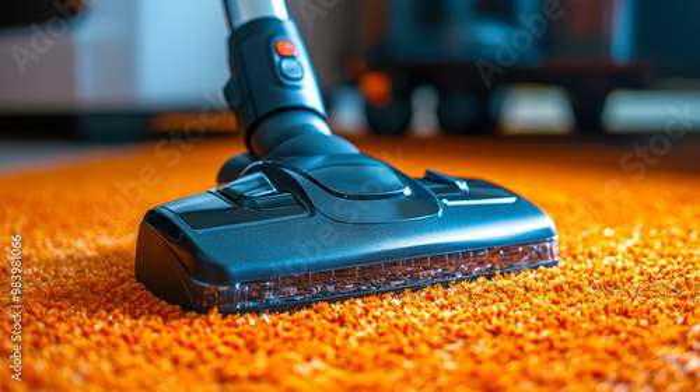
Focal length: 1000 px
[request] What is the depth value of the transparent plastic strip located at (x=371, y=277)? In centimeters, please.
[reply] 61.5 centimeters.
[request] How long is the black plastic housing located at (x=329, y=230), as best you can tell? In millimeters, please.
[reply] 255 millimeters.
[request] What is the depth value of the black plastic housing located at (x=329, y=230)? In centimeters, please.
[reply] 61.2 centimeters.
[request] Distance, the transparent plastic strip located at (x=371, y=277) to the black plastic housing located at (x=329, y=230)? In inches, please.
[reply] 1.5 inches.
